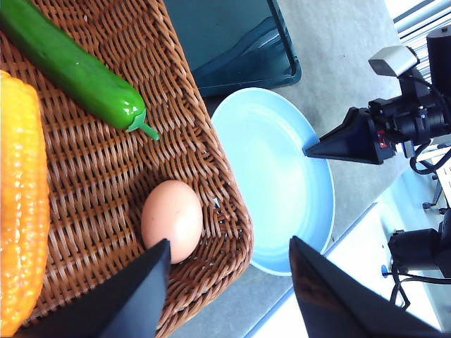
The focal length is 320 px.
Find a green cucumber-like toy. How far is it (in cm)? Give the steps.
Position in the image: (78, 67)
Edges: (62, 90), (92, 54)
Size in the image = sqrt((92 - 62)^2 + (90 - 54)^2) = 47 px
Physical size ≈ 3.2 cm
Distance from the camera = focal length * physical size / size in the image = 320 * 3.2 / 47 = 21.8 cm
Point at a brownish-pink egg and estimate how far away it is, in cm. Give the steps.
Position in the image: (170, 219)
Edges: (144, 202), (200, 236)
Size in the image = sqrt((200 - 144)^2 + (236 - 202)^2) = 66 px
Physical size ≈ 4.7 cm
Distance from the camera = focal length * physical size / size in the image = 320 * 4.7 / 66 = 22.8 cm
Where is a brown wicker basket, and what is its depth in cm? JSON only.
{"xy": [212, 162], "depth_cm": 24.6}
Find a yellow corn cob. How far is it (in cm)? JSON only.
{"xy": [21, 198], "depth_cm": 15.8}
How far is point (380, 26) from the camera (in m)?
0.802
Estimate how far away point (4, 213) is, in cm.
15.2
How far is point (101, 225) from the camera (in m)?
0.225
